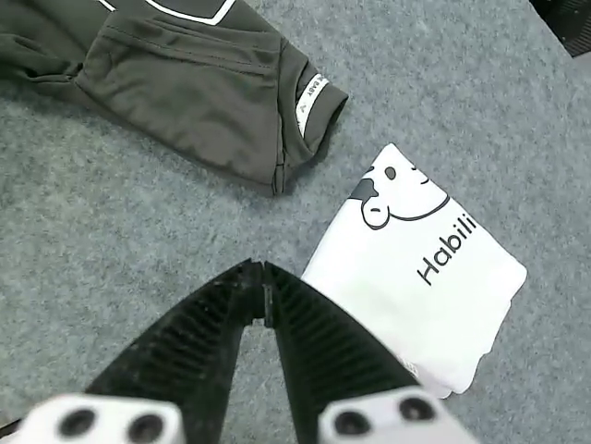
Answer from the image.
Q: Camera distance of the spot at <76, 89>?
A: It's roughly 10.3 inches from the lens.
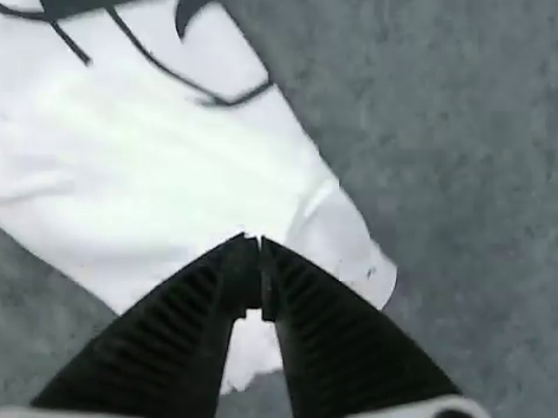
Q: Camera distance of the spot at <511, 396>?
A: It's roughly 12.5 inches from the lens.
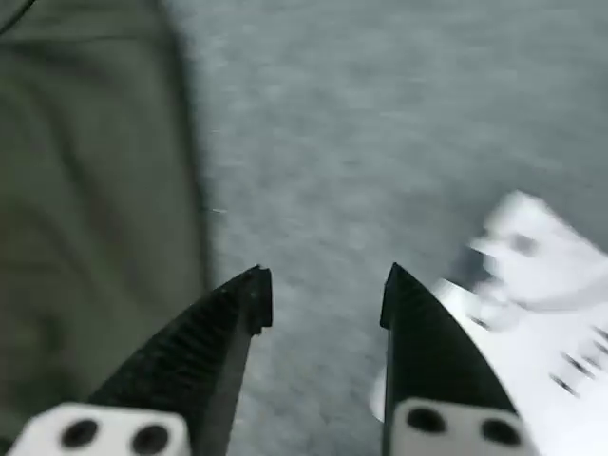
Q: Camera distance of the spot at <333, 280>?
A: It's roughly 9.1 inches from the lens.
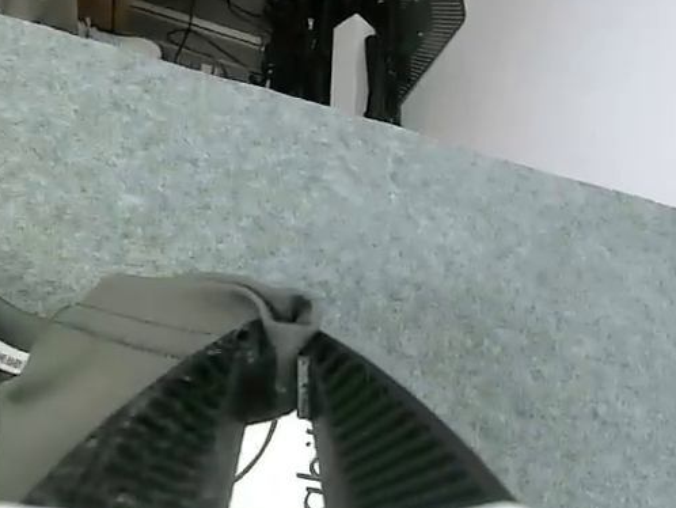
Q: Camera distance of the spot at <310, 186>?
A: It's roughly 15.7 inches from the lens.
